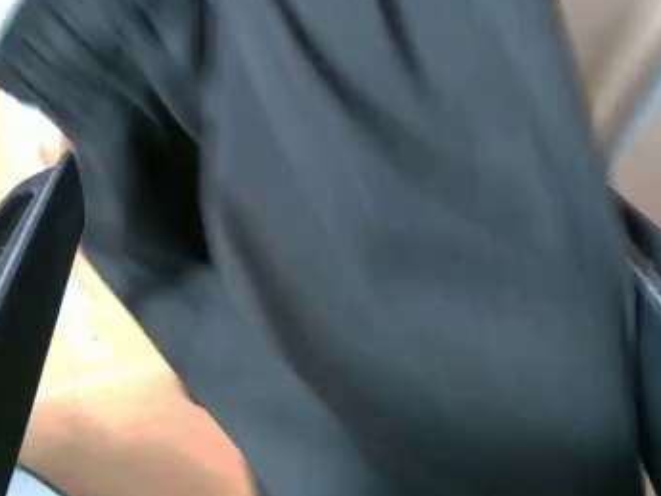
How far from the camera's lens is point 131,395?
1.294m

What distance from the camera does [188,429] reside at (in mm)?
1275

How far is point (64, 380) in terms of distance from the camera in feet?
4.210

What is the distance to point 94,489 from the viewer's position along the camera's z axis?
45.73 inches

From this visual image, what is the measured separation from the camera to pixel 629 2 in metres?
0.731

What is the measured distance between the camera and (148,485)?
1189 millimetres

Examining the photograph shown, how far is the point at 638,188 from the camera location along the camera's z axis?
0.769 metres

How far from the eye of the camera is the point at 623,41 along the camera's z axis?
74.7 centimetres

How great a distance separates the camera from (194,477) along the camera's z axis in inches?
47.95
